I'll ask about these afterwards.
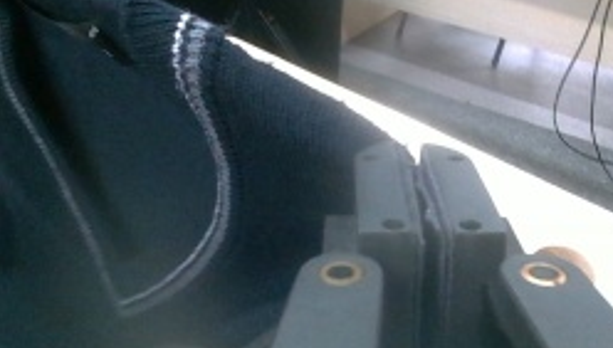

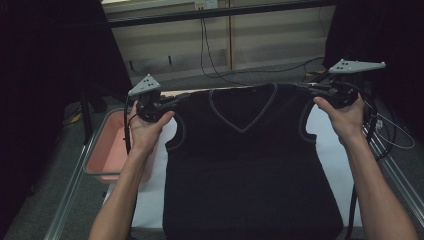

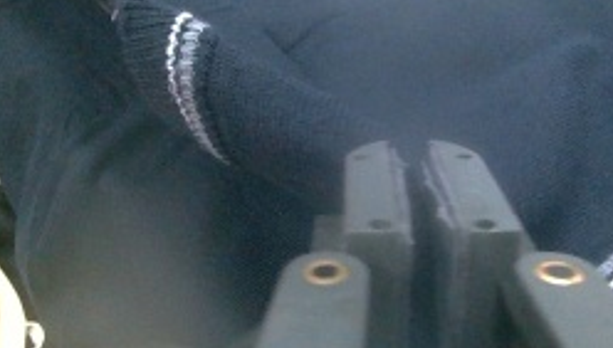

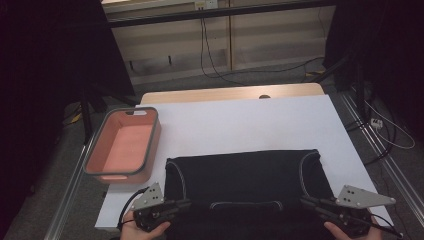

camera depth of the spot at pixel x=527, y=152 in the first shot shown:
1.50 metres
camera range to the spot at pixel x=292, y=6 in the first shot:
1.58 metres
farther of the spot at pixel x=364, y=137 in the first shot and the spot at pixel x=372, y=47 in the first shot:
the spot at pixel x=372, y=47 in the first shot
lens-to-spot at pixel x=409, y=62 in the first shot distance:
1.94 metres
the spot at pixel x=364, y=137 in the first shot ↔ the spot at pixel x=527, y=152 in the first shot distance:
1.51 metres
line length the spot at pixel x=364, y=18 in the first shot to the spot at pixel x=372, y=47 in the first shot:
0.16 metres
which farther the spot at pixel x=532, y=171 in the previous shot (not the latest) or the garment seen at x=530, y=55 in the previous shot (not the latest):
the garment seen at x=530, y=55 in the previous shot (not the latest)
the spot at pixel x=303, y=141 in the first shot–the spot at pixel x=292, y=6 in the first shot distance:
1.53 metres
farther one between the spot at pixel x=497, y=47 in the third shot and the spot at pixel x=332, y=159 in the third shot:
the spot at pixel x=497, y=47 in the third shot
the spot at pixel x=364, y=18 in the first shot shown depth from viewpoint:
2.14 metres
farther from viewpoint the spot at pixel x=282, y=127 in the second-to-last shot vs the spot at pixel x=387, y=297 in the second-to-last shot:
the spot at pixel x=282, y=127 in the second-to-last shot
